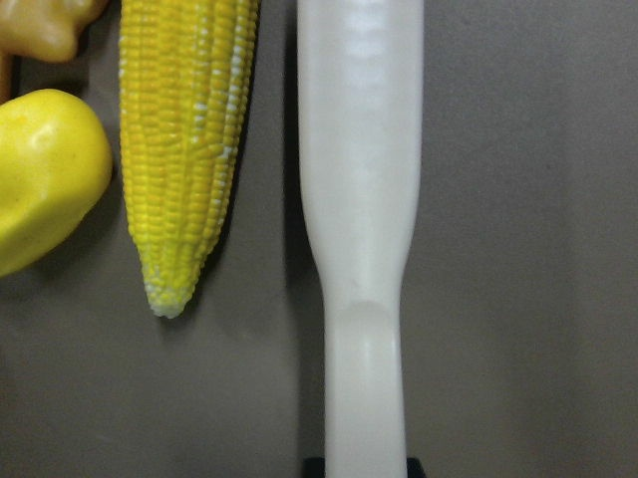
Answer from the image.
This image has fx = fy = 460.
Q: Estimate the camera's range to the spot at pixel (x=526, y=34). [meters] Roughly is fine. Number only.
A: 0.19
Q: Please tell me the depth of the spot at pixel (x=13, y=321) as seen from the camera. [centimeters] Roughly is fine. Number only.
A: 24
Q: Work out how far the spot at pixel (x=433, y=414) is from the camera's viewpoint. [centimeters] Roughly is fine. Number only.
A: 21
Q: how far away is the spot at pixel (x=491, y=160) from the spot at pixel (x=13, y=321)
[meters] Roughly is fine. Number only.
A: 0.25
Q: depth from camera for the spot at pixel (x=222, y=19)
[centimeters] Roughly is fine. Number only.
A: 16
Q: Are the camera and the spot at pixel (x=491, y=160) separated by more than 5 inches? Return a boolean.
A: true
